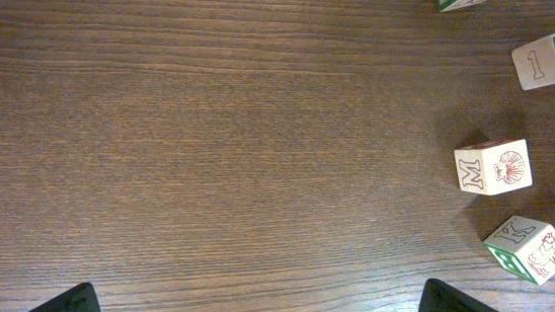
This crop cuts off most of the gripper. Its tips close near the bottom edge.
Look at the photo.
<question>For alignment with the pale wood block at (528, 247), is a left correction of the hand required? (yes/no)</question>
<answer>No.</answer>
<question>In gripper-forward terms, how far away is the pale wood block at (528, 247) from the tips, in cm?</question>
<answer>10.1 cm.</answer>
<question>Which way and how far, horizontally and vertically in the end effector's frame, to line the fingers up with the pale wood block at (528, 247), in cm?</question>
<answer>17.4 cm right and 5.9 cm down.</answer>
